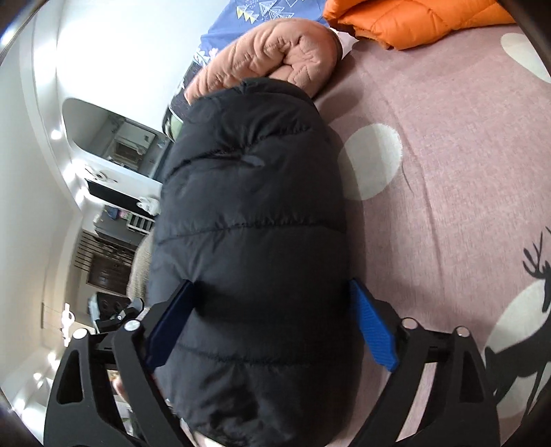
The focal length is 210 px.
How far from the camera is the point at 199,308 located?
0.346 feet

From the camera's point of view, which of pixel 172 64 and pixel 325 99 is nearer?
pixel 325 99

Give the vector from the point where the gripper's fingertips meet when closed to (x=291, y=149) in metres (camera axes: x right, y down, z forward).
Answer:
(0.009, -0.085, 0.000)

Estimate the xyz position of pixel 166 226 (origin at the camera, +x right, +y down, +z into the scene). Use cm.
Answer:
(-7.3, 0.0, 13.0)

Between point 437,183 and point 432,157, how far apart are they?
0.019 m

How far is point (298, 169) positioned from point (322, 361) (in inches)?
4.35

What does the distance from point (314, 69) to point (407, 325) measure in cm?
25.0

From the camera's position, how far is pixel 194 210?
0.399 feet

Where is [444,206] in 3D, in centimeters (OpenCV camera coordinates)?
(9.7, -1.1, 9.2)

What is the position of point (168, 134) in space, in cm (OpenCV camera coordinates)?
(-82.7, -71.1, 139.3)

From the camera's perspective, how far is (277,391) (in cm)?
7.9

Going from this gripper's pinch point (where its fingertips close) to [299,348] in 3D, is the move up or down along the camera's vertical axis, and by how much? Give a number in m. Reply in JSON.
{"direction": "down", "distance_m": 0.024}

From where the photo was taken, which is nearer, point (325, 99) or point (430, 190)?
point (430, 190)

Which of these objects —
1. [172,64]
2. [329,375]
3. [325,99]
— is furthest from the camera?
[172,64]

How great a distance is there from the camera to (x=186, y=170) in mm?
138

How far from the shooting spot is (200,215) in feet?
0.390

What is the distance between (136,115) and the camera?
1449 millimetres

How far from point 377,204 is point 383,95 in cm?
10.6

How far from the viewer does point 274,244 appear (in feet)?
0.354

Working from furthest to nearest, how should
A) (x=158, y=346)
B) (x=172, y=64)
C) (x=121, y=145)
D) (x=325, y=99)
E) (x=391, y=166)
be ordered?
(x=121, y=145) > (x=172, y=64) > (x=325, y=99) > (x=391, y=166) > (x=158, y=346)

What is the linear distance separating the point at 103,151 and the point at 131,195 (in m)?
0.951

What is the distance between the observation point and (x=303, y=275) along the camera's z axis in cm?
10.6

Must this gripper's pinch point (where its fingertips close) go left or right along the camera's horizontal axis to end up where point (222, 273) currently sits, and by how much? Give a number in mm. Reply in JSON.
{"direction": "left", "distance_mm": 28}

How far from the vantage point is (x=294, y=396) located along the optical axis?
7.8cm

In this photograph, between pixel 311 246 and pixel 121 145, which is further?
pixel 121 145

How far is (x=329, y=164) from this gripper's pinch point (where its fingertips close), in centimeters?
8.9

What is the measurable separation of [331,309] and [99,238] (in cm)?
524.6
